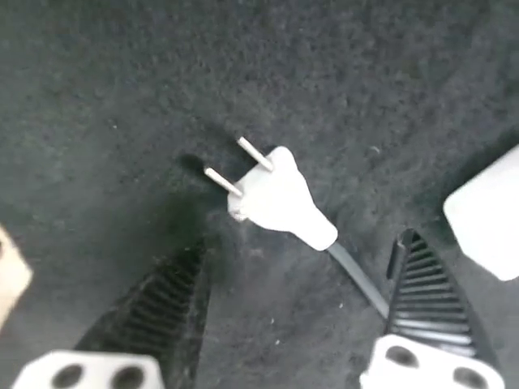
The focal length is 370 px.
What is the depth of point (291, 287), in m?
0.140
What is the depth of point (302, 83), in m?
0.105
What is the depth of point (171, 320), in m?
0.090
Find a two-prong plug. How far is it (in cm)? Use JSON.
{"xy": [276, 203], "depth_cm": 11.7}
